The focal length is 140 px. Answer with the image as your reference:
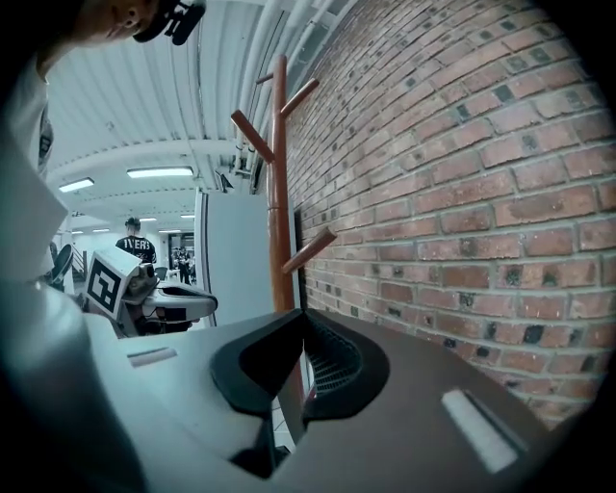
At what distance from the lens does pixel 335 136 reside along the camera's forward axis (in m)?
0.56

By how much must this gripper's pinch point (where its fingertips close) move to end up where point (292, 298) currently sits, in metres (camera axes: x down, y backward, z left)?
(0.028, -0.097, 0.017)

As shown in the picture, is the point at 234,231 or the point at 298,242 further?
the point at 298,242

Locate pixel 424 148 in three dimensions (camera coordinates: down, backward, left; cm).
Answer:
(-23.2, -26.1, -28.5)

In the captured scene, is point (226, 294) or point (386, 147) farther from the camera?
point (226, 294)

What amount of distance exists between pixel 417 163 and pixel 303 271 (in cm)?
82.1

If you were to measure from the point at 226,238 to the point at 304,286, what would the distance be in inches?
22.26

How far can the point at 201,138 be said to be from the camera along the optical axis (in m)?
1.61

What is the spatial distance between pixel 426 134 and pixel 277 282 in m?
0.47

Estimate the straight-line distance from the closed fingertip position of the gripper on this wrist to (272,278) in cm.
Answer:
10.5

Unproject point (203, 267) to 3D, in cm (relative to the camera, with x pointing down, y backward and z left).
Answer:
(11.8, -61.9, 51.6)

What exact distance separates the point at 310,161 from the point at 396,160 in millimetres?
551

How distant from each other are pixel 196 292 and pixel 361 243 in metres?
0.48

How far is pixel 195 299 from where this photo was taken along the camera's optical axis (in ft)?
0.55

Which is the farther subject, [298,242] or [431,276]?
[298,242]

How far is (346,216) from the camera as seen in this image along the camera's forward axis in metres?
0.55

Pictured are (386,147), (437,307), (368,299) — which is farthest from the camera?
(368,299)

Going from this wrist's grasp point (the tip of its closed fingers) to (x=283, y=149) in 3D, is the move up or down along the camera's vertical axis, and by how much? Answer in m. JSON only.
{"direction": "up", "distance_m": 0.206}

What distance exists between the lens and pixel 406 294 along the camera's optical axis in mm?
344

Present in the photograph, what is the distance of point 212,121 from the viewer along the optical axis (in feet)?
4.58

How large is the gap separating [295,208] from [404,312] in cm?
89.0

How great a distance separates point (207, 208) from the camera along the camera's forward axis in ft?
2.10

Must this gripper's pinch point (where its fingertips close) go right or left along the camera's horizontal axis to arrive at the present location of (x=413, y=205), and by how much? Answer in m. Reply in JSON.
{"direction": "right", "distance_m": 0.274}

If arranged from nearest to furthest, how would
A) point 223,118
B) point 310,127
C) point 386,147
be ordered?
point 386,147
point 310,127
point 223,118

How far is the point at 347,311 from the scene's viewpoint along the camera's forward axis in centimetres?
56.9

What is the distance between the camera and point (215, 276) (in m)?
0.64

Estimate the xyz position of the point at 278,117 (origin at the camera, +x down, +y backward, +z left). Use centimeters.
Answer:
(-22.7, -21.2, 5.4)
